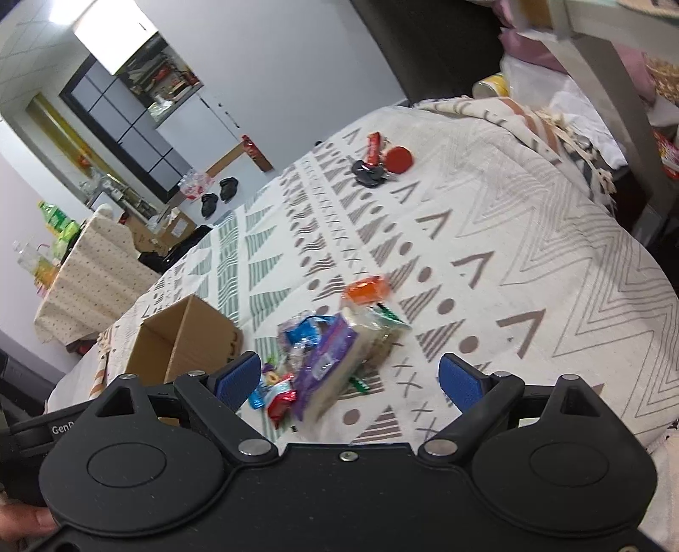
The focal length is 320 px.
Could you figure out which of pixel (480, 159) and pixel (131, 109) is farther away?
Pixel (131, 109) is the more distant one.
Report the depth value at pixel (151, 414). [centimetres] A rough figure will do.
Estimated at 6 centimeters.
Hey, which is nearer the camera, pixel (211, 352) or pixel (398, 31)?
Pixel (211, 352) is in front.
Is the separation between pixel (280, 100) and the camera under 320 centimeters? Answer yes or no.
Yes
depth from camera for pixel (316, 198)
[centimetres] A rough figure will do.
It's about 52 centimeters away.
